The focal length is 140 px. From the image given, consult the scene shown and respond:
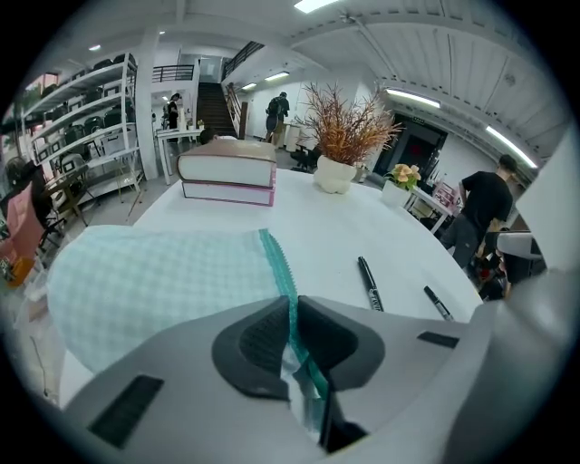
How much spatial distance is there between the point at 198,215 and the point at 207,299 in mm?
130

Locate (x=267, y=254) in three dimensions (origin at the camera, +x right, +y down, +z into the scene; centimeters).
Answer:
(-2.6, 2.6, 15.3)

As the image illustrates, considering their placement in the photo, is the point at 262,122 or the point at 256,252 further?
the point at 262,122

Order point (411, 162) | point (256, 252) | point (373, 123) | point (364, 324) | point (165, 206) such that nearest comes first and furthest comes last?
point (364, 324)
point (256, 252)
point (165, 206)
point (373, 123)
point (411, 162)

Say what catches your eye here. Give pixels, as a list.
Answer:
- pouch (153, 281)

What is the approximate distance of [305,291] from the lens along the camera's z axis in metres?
0.127

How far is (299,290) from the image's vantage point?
0.423 ft

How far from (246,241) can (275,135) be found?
3902 millimetres

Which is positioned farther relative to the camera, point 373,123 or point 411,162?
point 411,162

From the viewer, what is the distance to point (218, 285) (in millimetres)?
112

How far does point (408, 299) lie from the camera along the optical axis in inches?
5.31

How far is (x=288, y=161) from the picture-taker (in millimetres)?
3110

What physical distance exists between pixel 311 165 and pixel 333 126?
270.5 centimetres

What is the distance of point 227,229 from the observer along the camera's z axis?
0.169m

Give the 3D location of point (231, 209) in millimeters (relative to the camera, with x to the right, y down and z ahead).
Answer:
(-93, -34, 204)

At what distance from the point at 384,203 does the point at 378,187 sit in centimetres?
405.4

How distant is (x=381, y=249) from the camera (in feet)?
0.667

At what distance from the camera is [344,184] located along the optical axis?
0.333 metres
